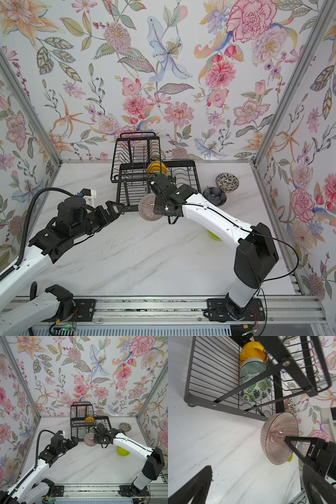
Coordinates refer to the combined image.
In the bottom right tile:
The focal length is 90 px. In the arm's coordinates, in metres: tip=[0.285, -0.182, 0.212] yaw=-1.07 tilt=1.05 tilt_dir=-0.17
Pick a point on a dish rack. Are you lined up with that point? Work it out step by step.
Dish rack: pixel (226, 408)
Going straight down, the gripper lands at: (193, 458)
Error right in the picture ≈ 0.045 m
Error up in the picture ≈ 0.118 m
Picture right, in the arm's axes = (cos(yaw), sin(yaw)) = (cos(-1.07), sin(-1.07)) = (0.480, -0.877)
Picture up, in the arm's axes = (-sin(yaw), cos(yaw)) = (0.877, 0.480)
Move = error right · picture right + error up · picture up = 0.045 · (0.480, -0.877) + 0.118 · (0.877, 0.480) = (0.125, 0.017) m
Target = tip + move = (0.285, -0.182) + (0.125, 0.017) = (0.410, -0.165) m
Length of the move = √(0.125² + 0.017²) = 0.126 m
Lined up (within 0.02 m)? 0.126 ≥ 0.02, so no
